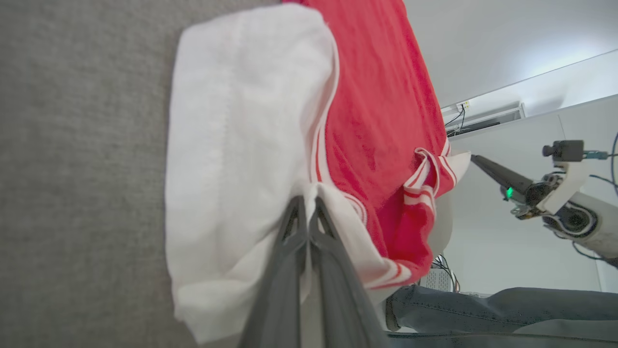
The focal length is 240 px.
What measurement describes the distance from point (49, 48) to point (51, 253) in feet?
0.187

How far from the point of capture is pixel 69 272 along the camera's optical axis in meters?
0.065

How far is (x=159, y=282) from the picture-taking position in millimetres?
83

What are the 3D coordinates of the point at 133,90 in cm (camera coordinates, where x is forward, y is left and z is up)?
(7.5, 5.5, 2.4)

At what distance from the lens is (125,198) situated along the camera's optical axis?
7.5cm

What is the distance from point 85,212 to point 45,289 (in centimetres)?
2.2

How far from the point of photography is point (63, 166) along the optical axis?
6.4 centimetres

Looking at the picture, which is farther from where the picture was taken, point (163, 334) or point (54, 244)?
point (163, 334)

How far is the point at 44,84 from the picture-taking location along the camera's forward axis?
61mm

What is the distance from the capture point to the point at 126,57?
0.246 ft

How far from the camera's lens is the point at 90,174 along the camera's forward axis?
6.9 centimetres

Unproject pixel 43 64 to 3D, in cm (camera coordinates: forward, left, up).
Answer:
(6.1, 7.2, 2.8)

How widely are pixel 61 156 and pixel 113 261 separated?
3.5 cm

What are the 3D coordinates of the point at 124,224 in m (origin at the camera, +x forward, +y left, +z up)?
(0.075, 0.059, -0.019)

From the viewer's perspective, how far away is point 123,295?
75 millimetres

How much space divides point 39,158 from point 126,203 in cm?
2.5

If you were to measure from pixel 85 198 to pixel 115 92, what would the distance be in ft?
0.110

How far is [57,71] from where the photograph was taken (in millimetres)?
63
